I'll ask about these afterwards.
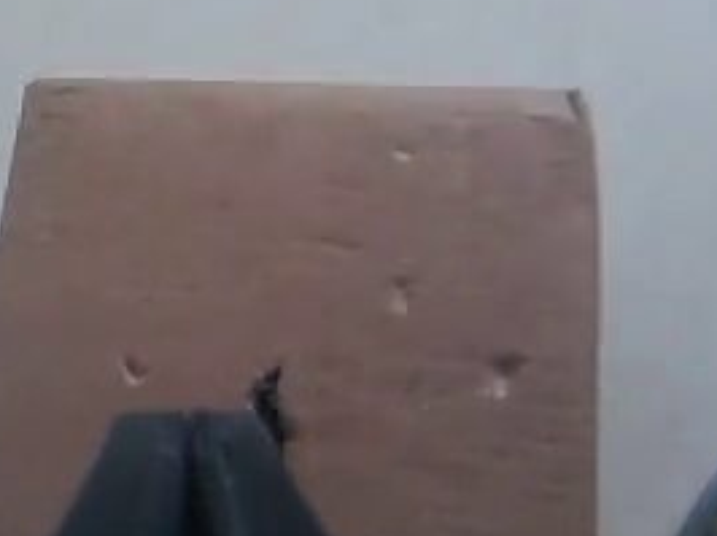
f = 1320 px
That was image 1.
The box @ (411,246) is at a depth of two hundred ninety-eight millimetres.
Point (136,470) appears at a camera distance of one hundred three millimetres.
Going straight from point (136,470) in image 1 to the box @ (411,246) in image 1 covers one hundred ninety-eight millimetres.
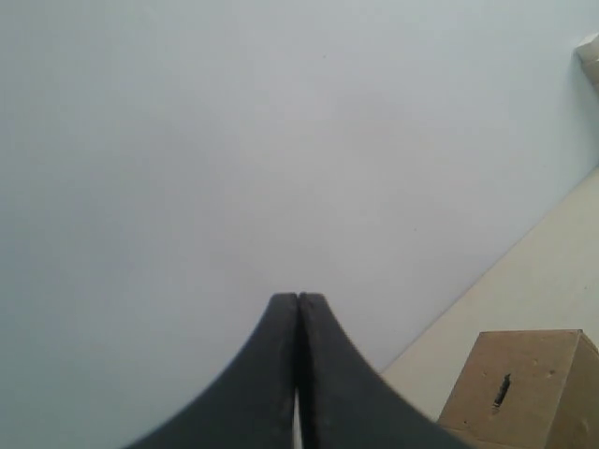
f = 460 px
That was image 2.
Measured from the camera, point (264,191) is seven hundred eighty-one millimetres away.
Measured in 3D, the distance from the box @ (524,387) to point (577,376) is fifty-three millimetres.
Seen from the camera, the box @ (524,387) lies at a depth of four hundred ninety-six millimetres.
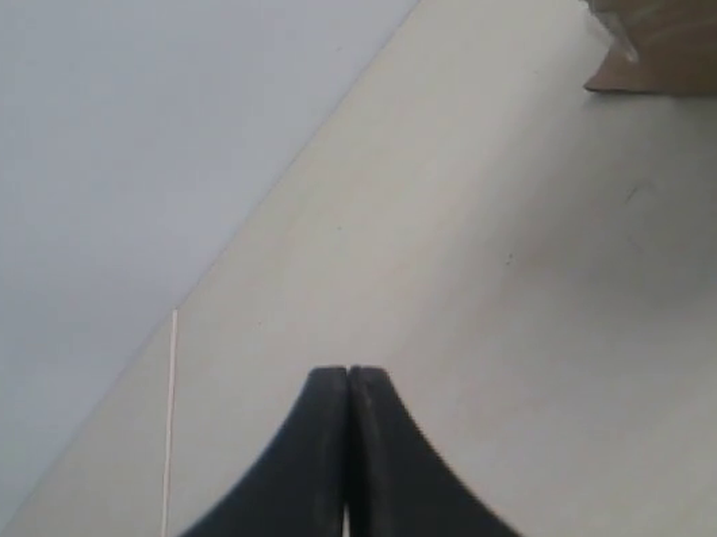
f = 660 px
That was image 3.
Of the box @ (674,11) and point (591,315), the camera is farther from point (591,315).
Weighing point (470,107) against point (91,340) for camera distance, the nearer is point (470,107).
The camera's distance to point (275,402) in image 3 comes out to four hundred ninety-four millimetres.
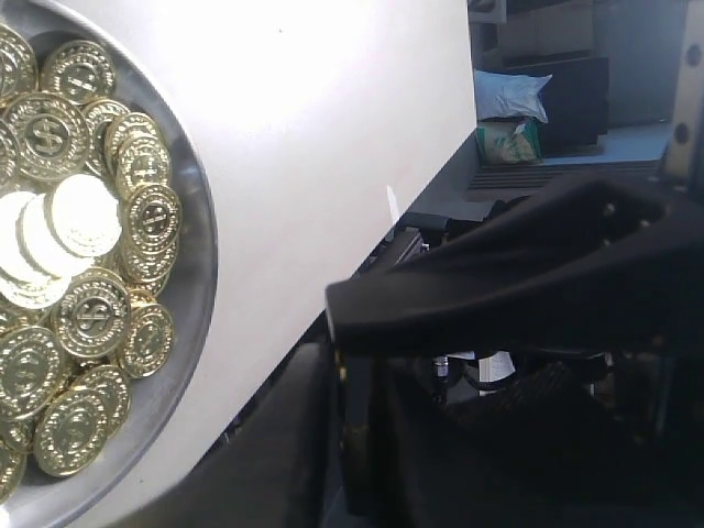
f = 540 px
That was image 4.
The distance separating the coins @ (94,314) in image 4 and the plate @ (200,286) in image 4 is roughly sixty-five millimetres.
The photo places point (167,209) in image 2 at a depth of seven hundred thirty-three millimetres.
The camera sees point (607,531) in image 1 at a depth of three hundred seventy-nine millimetres.
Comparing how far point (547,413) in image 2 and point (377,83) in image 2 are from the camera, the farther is point (377,83) in image 2.
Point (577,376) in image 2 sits four hundred seventy-nine millimetres from the camera.
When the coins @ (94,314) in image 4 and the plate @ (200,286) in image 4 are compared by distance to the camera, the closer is the coins.
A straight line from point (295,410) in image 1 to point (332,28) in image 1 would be one hundred eighty-six millimetres long.
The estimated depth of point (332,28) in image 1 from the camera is four hundred thirty-nine millimetres.
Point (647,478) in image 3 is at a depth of two hundred fifty millimetres.
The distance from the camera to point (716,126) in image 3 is two hundred ninety-five millimetres.
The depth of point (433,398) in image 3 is three hundred sixty millimetres.
